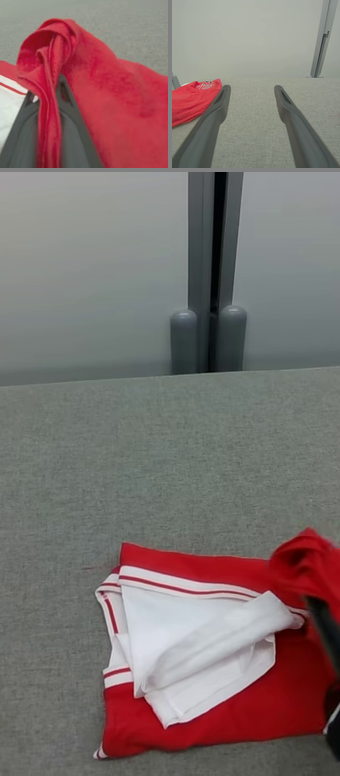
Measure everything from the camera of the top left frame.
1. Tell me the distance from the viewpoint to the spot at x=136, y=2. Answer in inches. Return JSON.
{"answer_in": 12}
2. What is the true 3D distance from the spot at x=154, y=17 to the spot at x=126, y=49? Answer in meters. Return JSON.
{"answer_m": 0.08}
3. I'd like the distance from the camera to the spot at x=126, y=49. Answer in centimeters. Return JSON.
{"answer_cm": 23}
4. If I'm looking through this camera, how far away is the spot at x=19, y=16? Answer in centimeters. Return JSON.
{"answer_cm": 40}
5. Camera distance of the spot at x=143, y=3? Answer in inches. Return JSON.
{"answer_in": 12}
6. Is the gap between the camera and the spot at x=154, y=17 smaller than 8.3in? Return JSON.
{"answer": false}
